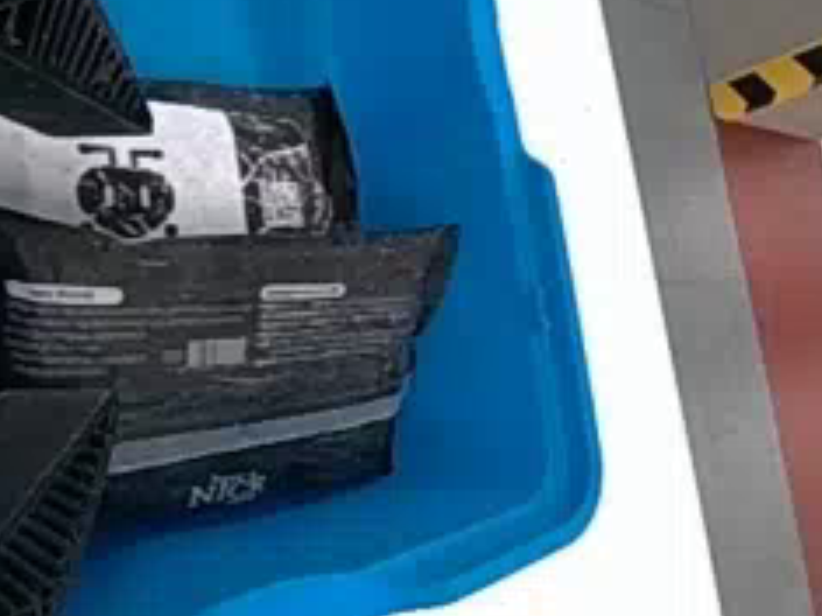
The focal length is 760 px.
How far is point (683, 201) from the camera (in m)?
2.025
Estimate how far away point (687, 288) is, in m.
1.951
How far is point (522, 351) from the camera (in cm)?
24.4
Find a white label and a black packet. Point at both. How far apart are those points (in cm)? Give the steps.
White label: at (162, 176), depth ≈ 20.2 cm
Black packet: at (246, 334), depth ≈ 18.9 cm
Gap across the image ≈ 4.9 cm
Depth gap = 20.2 - 18.9 = 1.3 cm
Straight-line distance = √(gap across the image² + depth gap²) = √(4.9² + 1.3²) = 5.1 cm
